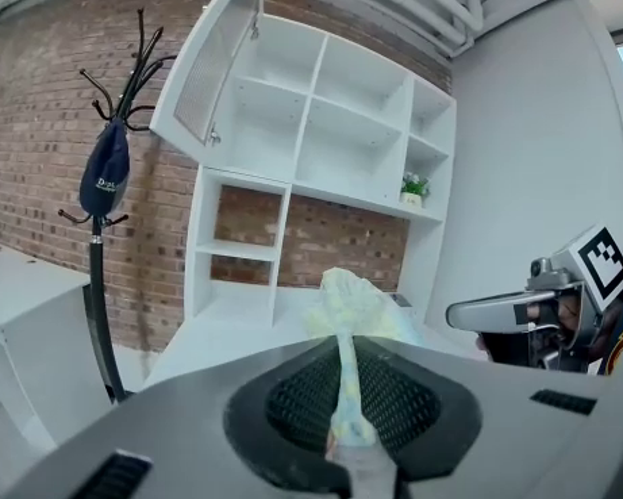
Checking pixel (180, 89) against pixel (510, 184), the farther from the camera turns out to be pixel (510, 184).
In camera coordinates, pixel (466, 212) has a depth of 1016 mm.
Pixel (283, 215) has a depth from the camera of 674 mm.
The distance between the lens and pixel (246, 317) is 763 mm.
distance from pixel (283, 215) to pixel (510, 184) is roughly 1172 mm
Seen from the camera, pixel (487, 235) lies at a depth of 882 mm.
In this image, the depth of pixel (429, 279) is roughly 881 mm.
Going straight from pixel (180, 89) to pixel (246, 317) covers 721 mm.
